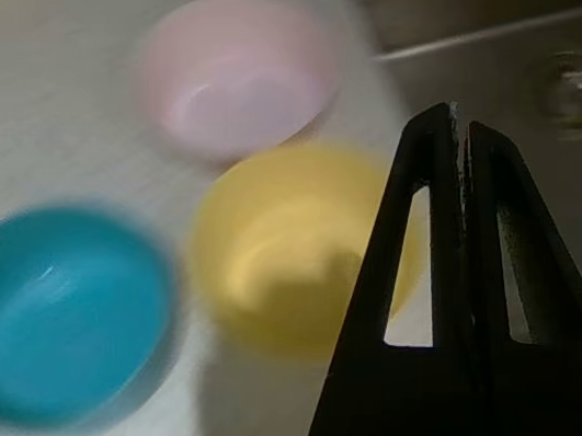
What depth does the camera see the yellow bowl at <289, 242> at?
0.415m.
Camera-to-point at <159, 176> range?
0.437m.
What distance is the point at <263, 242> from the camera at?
0.414m.
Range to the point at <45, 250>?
0.396m.
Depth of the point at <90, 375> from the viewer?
0.388m.
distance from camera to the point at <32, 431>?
0.365m.
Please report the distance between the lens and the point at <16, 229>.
0.390m.
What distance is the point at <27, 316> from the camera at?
0.401m.
